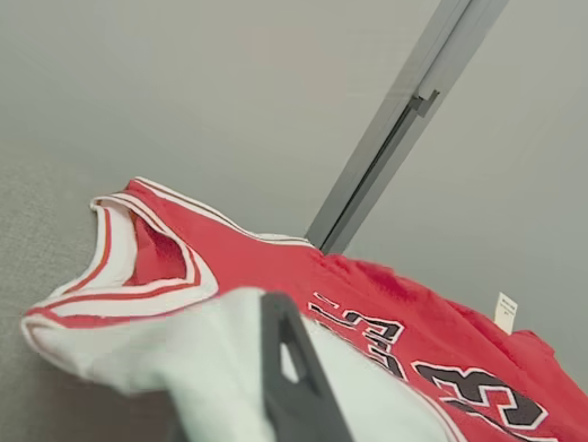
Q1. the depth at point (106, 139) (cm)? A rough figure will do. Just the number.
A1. 67

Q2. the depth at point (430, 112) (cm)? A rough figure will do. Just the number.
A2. 70

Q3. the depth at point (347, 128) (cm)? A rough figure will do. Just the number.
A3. 70

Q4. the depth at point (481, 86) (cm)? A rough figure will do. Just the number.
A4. 69

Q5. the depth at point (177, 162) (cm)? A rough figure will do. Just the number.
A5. 70

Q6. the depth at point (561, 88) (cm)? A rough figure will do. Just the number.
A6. 71

